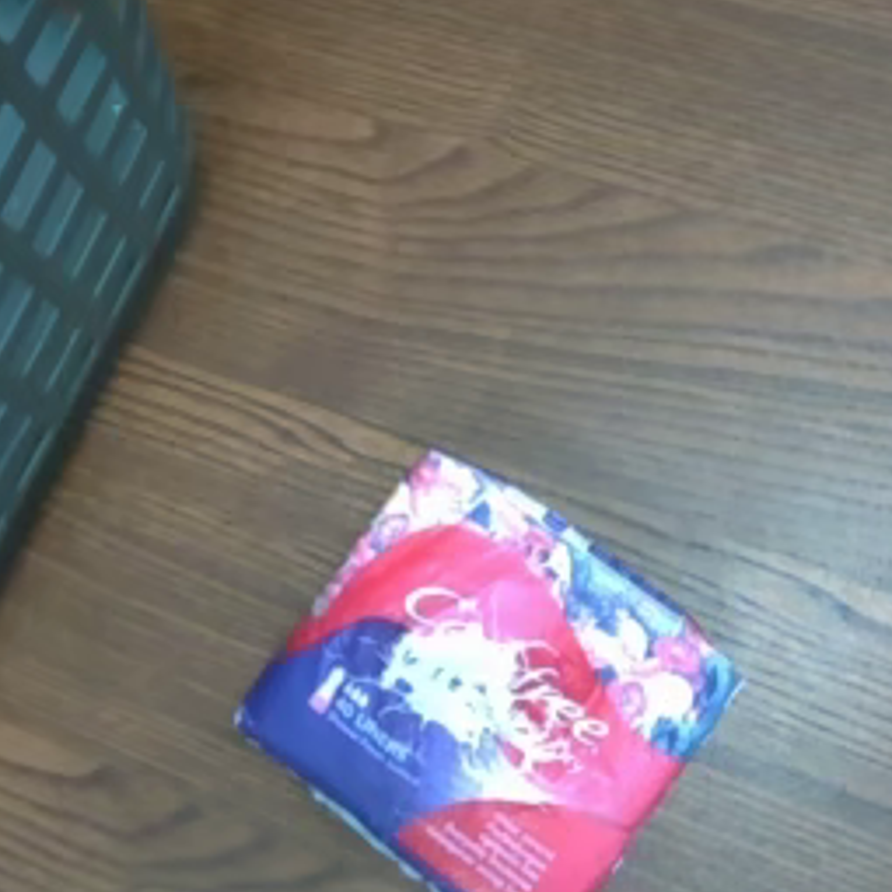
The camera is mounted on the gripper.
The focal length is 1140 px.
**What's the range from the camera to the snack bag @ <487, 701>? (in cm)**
around 36.9 cm

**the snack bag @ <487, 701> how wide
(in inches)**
around 5.1 in

